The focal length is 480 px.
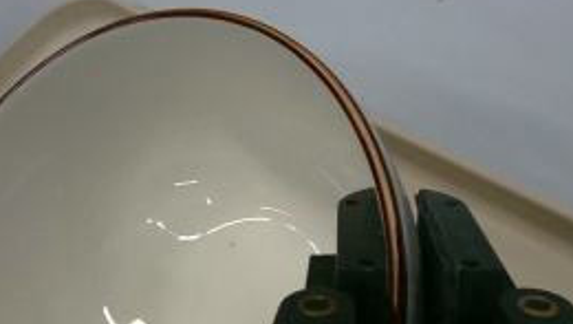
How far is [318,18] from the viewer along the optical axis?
8.81 inches

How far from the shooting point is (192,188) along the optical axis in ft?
0.405

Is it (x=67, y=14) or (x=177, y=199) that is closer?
(x=177, y=199)

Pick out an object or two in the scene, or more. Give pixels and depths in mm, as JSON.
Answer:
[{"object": "bowl", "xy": [111, 267], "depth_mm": 128}]

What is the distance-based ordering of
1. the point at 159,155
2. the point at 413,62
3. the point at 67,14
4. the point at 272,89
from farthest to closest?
the point at 67,14 → the point at 413,62 → the point at 159,155 → the point at 272,89

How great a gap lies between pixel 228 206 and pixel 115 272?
34mm

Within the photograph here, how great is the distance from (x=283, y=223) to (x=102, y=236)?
4.5 cm

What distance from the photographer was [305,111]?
0.096 m

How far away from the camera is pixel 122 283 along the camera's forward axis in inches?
5.07

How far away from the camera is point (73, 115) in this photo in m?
0.109

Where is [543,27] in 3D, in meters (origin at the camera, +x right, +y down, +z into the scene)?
(0.100, -0.053, 0.179)

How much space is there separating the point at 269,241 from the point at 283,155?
0.028m

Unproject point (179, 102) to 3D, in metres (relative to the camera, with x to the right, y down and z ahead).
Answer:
(-0.022, -0.012, 0.106)

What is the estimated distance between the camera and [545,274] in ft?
0.432

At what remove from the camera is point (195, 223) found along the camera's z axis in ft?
0.417

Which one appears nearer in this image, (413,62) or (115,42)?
(115,42)

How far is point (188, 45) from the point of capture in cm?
9.7

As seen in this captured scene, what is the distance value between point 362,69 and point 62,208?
12.6 cm
